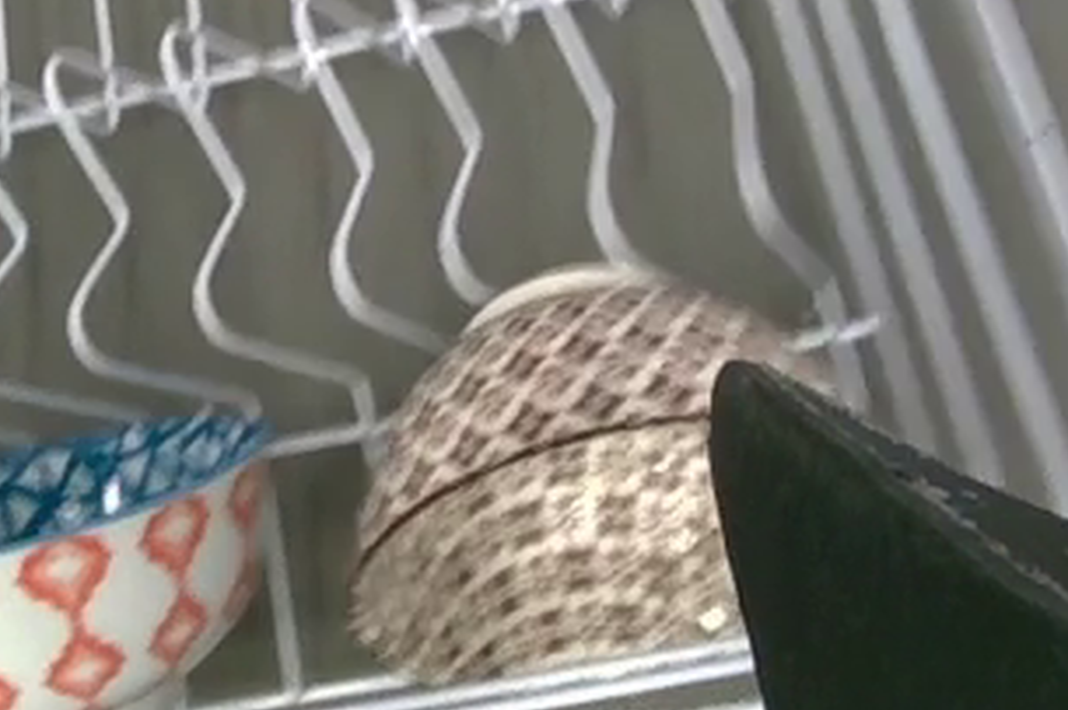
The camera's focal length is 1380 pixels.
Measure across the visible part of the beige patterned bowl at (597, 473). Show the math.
Real span ~ 8.4 cm
Edges: (518, 671), (635, 272)
Apparent span = sqrt((635 - 518)**2 + (671 - 272)**2) = 416 px
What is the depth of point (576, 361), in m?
0.26
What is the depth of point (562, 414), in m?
0.25
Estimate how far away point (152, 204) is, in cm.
40.6
